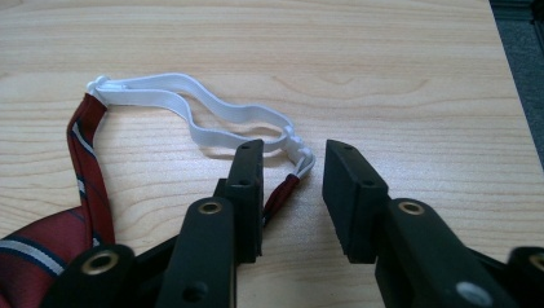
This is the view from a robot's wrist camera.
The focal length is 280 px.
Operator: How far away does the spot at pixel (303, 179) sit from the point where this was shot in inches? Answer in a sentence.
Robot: The distance between the lens and the spot at pixel (303, 179) is 4.8 inches.
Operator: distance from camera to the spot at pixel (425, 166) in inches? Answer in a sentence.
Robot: By my estimate, the spot at pixel (425, 166) is 4.8 inches from the camera.
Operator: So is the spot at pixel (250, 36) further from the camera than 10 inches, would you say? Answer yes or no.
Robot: no
